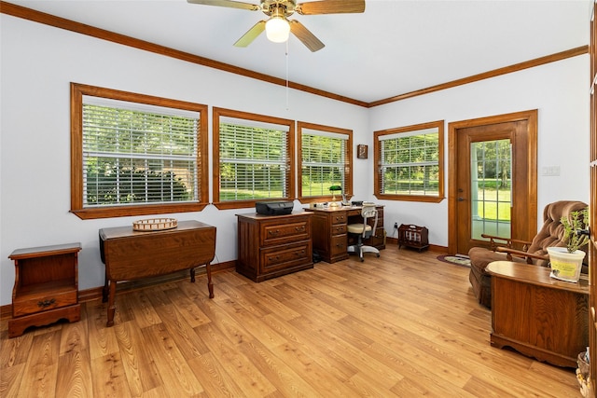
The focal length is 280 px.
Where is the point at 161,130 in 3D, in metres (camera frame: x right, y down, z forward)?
(-1.57, -0.79, 3.26)

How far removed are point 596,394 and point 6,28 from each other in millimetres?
4442

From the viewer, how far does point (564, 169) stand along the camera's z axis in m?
3.37

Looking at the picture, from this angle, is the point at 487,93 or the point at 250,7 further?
the point at 487,93

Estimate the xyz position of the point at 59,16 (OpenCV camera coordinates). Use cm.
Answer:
(-219, -167, 260)

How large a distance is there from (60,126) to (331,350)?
10.1 ft

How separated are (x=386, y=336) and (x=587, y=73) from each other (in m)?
3.74

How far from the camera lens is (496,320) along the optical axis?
6.50ft

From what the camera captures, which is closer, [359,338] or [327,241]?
[359,338]

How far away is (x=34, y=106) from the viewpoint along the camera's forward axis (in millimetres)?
2529

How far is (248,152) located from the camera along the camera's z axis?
3.96m

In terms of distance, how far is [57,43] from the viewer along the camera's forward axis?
8.63 ft

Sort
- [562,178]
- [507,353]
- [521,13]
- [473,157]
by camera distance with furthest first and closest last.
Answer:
[473,157] > [562,178] > [521,13] > [507,353]

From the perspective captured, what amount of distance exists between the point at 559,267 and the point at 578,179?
222 centimetres

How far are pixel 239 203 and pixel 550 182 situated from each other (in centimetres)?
392

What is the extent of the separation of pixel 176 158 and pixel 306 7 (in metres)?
2.19

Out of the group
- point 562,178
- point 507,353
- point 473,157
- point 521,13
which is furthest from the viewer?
point 473,157

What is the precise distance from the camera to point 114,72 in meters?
2.91

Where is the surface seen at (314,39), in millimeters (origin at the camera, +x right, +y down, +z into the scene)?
(138, -1353, 2408)

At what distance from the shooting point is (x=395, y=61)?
3.56 meters

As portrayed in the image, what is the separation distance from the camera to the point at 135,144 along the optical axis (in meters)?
3.10

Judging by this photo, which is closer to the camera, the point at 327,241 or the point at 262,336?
the point at 262,336

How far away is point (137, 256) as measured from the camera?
245 cm
